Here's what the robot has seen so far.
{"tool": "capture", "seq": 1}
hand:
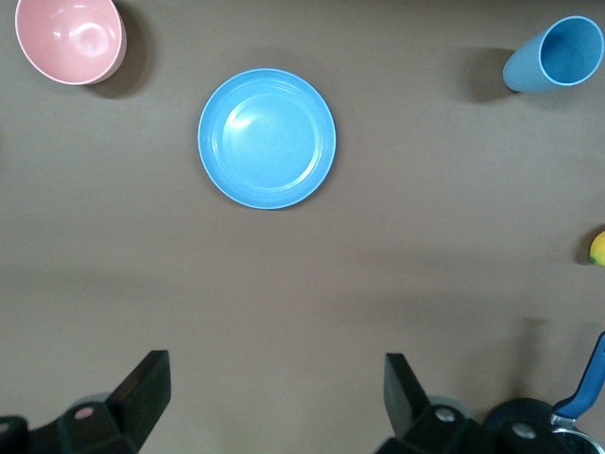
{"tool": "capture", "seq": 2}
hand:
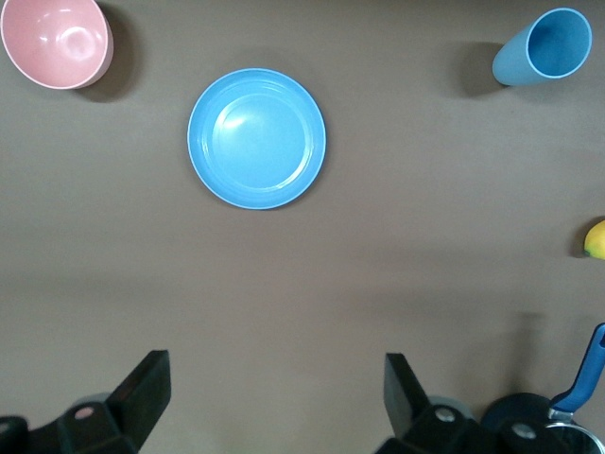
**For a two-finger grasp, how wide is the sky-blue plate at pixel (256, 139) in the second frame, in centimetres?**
~20.2 cm

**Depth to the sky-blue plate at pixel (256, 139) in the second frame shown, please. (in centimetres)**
~54.2 cm

